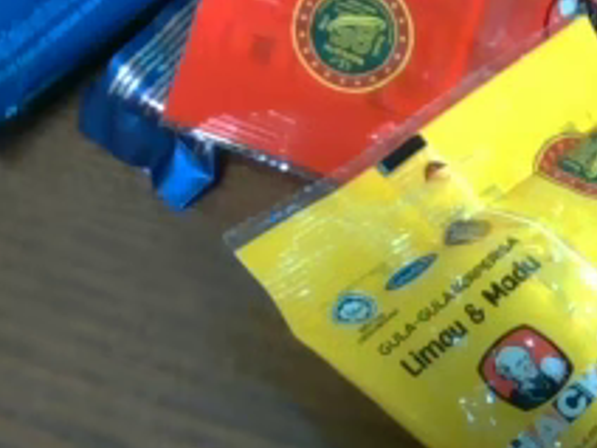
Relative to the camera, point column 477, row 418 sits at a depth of one hundred eighty millimetres.
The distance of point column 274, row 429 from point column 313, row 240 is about forty-two millimetres.
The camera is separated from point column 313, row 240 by two hundred three millimetres.
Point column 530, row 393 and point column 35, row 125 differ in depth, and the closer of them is point column 530, row 393.
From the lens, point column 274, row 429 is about one hundred ninety-six millimetres away.
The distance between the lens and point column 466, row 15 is two hundred twenty-five millimetres.
